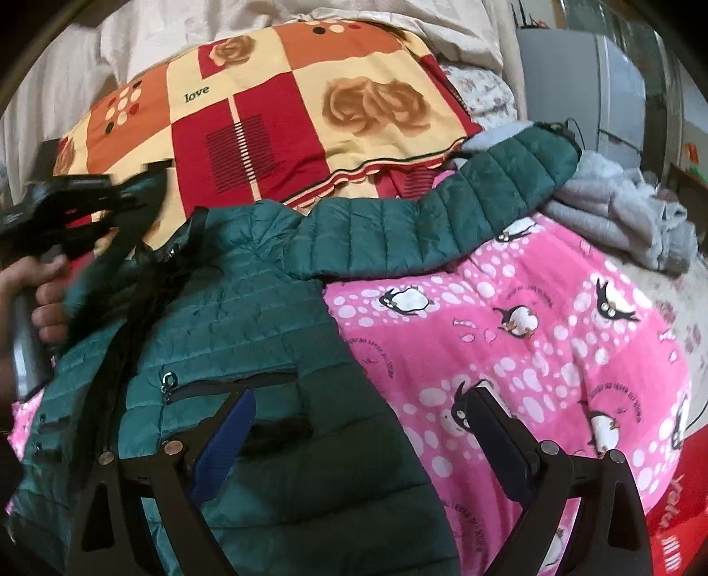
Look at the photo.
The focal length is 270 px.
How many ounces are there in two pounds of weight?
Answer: 32 ounces
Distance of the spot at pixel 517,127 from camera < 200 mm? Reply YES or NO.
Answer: NO.
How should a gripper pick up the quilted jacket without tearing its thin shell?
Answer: Pinch a thick fold gently
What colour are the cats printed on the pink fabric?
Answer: The animals printed on the pink fabric are black-and-white penguins, not cats.
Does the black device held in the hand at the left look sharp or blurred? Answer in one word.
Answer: Blurred
